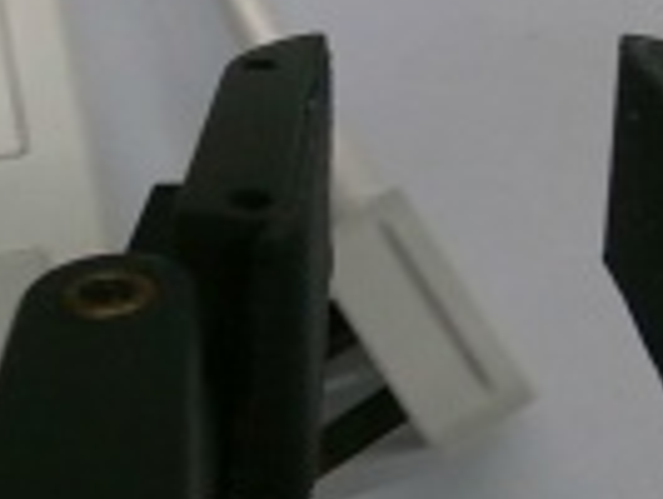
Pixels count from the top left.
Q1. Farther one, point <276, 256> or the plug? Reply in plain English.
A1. The plug, it's more distant.

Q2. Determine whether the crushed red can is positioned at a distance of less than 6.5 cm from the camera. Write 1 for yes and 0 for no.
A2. This photo doesn't show any crushed red can.

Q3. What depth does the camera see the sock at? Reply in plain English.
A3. I can't spot any sock.

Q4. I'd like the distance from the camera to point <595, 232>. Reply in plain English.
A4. 20.2 cm, roughly.

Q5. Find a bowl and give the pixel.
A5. I'd need a view that shows the bowl, and this one doesn't.

